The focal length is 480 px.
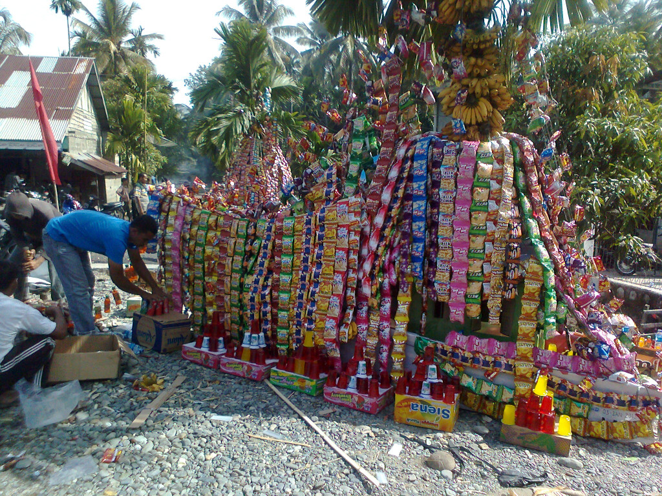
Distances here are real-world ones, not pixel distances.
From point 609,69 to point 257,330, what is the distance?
338 inches

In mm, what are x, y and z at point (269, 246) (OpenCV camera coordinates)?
(-592, -16, 4672)

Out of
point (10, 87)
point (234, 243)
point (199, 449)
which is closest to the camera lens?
point (199, 449)

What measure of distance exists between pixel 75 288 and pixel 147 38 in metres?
33.7

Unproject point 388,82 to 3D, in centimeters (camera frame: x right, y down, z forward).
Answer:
(55, -156, 454)

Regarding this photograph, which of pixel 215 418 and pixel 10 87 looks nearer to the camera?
pixel 215 418

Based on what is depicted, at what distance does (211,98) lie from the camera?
38.8 ft

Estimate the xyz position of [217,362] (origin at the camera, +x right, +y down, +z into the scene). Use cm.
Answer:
(-106, 107, 450)

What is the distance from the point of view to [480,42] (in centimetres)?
412

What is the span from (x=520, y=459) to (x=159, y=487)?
2.30 metres

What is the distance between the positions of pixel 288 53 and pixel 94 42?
14.7 metres

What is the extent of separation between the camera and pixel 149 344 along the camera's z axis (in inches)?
194

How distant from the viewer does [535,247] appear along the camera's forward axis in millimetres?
3713

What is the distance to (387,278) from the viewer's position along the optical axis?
163 inches

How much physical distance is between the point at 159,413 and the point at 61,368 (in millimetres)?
978

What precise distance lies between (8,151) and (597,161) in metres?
16.4

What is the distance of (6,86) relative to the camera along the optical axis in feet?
50.0

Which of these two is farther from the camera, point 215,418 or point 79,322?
point 79,322

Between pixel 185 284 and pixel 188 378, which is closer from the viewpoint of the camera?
pixel 188 378

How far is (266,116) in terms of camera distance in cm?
1137

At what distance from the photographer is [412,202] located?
13.6 feet

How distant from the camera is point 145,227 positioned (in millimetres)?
4387

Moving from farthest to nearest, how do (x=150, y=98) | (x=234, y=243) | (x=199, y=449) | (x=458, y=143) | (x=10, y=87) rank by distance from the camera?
1. (x=150, y=98)
2. (x=10, y=87)
3. (x=234, y=243)
4. (x=458, y=143)
5. (x=199, y=449)
